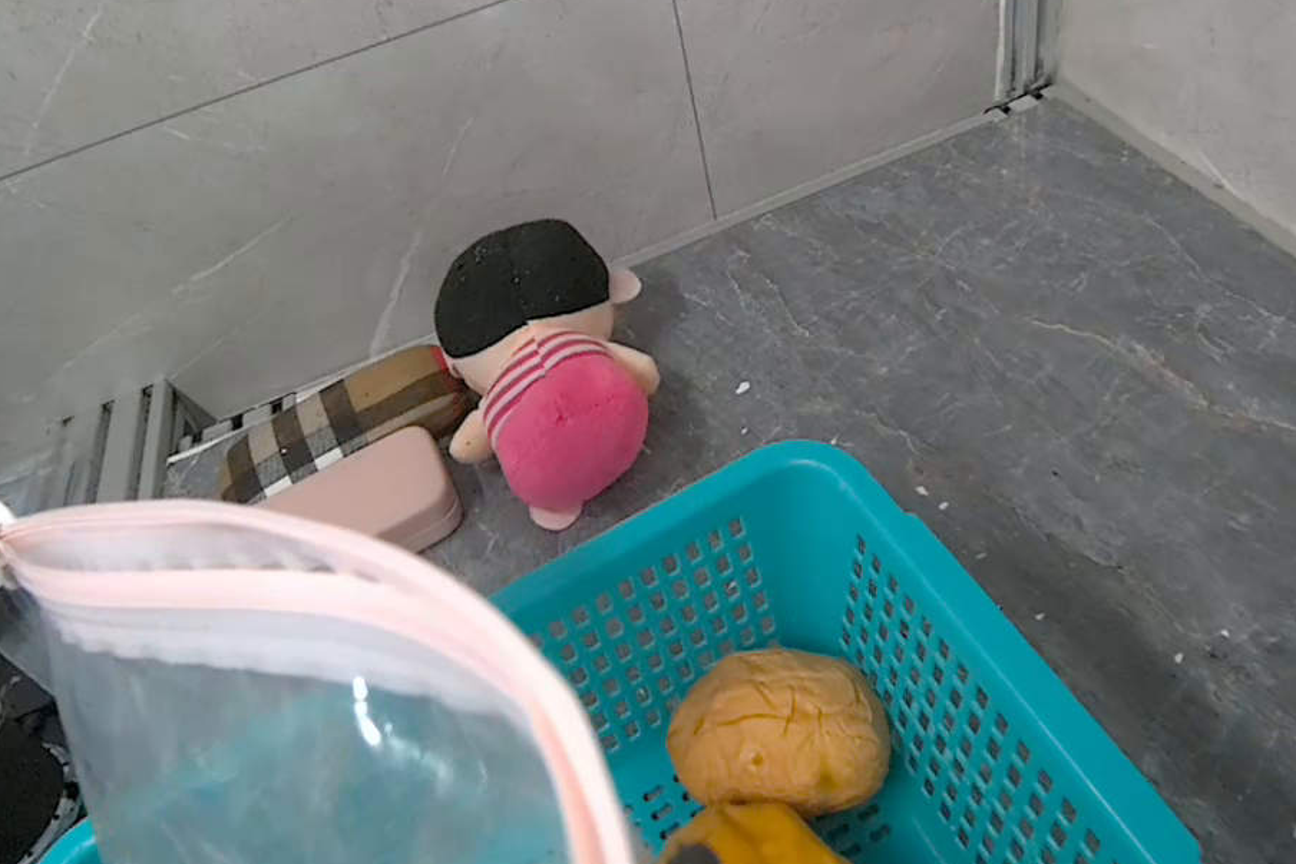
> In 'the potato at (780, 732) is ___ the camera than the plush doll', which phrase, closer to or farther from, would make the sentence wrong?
farther from
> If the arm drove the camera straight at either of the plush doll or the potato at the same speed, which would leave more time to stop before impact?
the plush doll
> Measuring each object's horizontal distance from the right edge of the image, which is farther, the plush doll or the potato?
the plush doll
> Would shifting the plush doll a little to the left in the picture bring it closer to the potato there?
no
